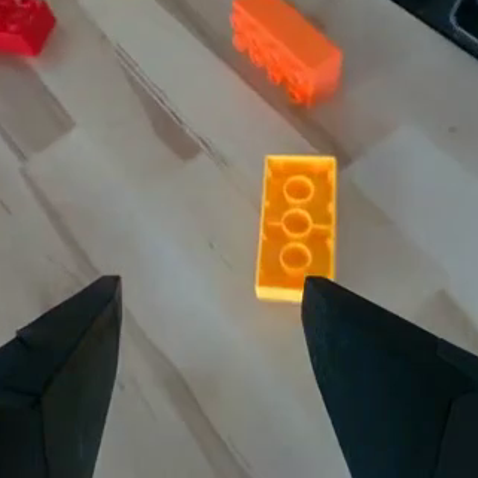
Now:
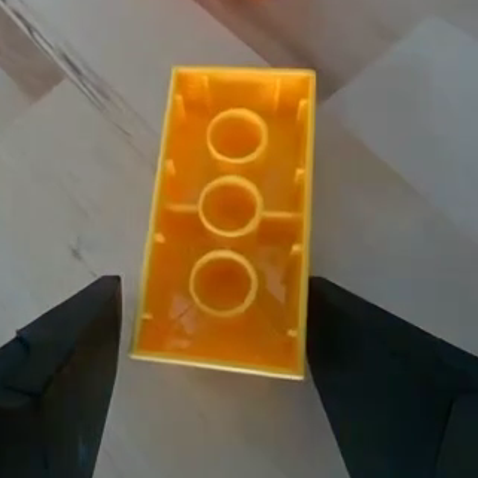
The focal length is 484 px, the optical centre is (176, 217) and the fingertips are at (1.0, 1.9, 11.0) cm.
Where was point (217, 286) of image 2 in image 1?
[292, 258]
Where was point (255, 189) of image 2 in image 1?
[308, 214]
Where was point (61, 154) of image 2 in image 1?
[201, 193]
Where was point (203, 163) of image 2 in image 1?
[282, 202]
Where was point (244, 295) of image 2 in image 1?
[305, 262]
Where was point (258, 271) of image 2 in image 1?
[311, 251]
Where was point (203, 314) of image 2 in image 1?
[286, 270]
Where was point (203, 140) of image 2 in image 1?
[282, 191]
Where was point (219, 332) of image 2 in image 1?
[294, 281]
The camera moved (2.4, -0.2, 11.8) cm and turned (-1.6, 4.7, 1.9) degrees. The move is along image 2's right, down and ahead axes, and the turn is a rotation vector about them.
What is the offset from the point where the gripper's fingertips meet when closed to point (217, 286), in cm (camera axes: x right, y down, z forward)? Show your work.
Same point in image 1: (292, 258)
Lens distortion: small
Corrected for the turn = (292, 258) rotated by (1.6, -4.7, -1.9) degrees = (252, 241)
Shift in y = 241 - 286 = -45 px
Pixels from centre = 241 - 217 = 24 px
Depth = (focal length × move down - pixels from centre × move ahead) / shift = (484 × (-0.2) - 24 × 11.8) / (-45) = (-96.8 - 283.2) / (-45) = -380 / (-45) = 8.4 cm
Right of the camera = (x - centre x) × depth / focal length = (217 - 176) × 8.4 / 484 = 0.7 cm
Down from the camera = (y - centre y) × depth / focal length = (286 - 217) × 8.4 / 484 = 1.2 cm
Offset = (right, down, depth) - fingertips = (0.7, 1.2, 8.4) - (1.0, 1.9, 11.0) = (-0.3, -0.7, -2.6) cm
Is that point where the fingertips would close? maybe
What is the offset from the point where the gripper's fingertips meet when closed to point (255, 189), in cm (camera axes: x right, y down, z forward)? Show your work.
Same point in image 1: (308, 214)
Lens distortion: small
Corrected for the turn = (308, 214) rotated by (1.6, -4.7, -1.9) degrees = (266, 197)
Shift in x = 266 - 255 = 11 px
Pixels from centre = 266 - 176 = 90 px
Depth = (focal length × move right - pixels from centre × move ahead) / shift = (484 × 2.4 - 90 × 11.8) / 11 = (1161.6 - 1062) / 11 = 99.6 / 11 = 9.1 cm
Right of the camera = (x - centre x) × depth / focal length = (255 - 176) × 9.1 / 484 = 1.5 cm
Down from the camera = (y - centre y) × depth / focal length = (189 - 217) × 9.1 / 484 = -0.5 cm
Offset = (right, down, depth) - fingertips = (1.5, -0.5, 9.1) - (1.0, 1.9, 11.0) = (0.5, -2.4, -1.9) cm
Is that point where the fingertips would close? no
